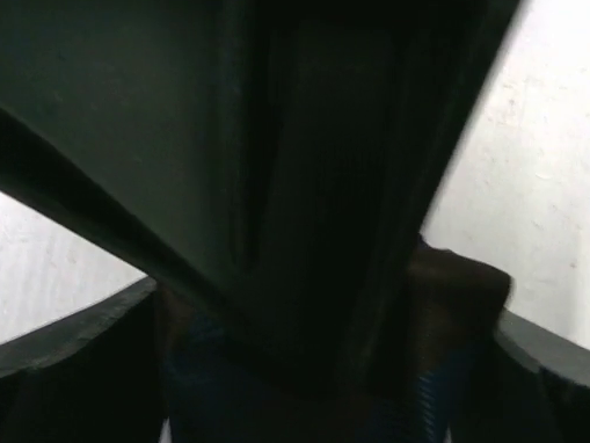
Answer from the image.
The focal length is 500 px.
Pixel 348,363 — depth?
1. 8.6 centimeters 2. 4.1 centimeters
1
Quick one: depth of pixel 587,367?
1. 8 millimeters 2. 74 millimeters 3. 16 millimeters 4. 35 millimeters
2
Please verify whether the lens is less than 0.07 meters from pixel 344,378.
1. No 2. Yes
1
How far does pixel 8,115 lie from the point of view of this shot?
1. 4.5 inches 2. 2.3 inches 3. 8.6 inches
2
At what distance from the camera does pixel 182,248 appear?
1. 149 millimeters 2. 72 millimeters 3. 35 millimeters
2
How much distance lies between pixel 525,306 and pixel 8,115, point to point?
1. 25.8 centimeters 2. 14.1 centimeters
2
